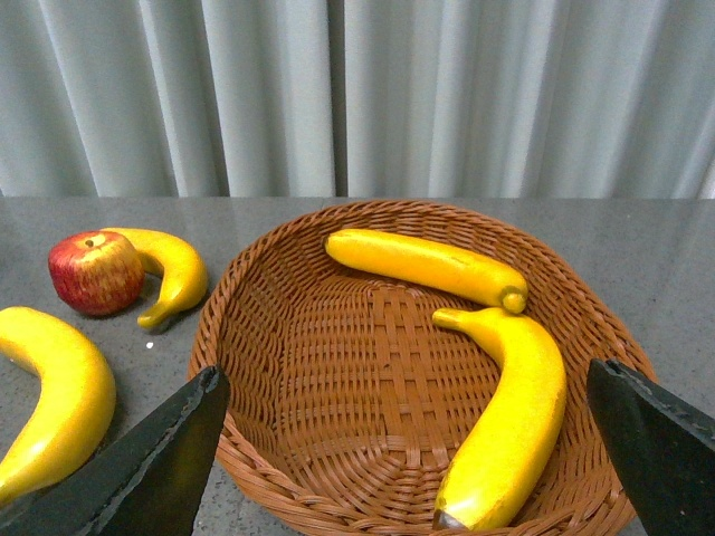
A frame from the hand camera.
Q: If pixel size alone were used to judge real size, would that method overestimate or underestimate the red apple relative to the curved banana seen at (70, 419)?
A: Underestimate
Q: Which of the red apple or the curved banana could the wrist camera touch with a shorter straight move?
A: The curved banana
Q: After flipping this image so top swaps with bottom, is the red apple on the right or left?
A: Left
